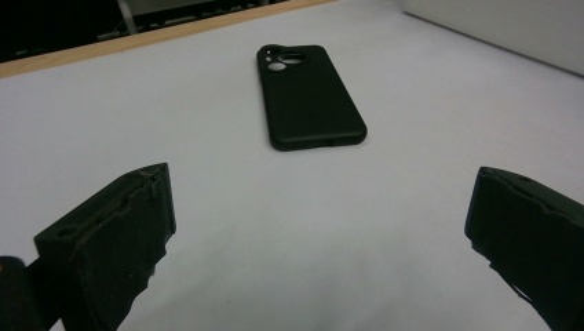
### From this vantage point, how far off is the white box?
The depth is 31.5 cm.

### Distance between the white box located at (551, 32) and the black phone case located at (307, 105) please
Straight line: 28.2 cm.

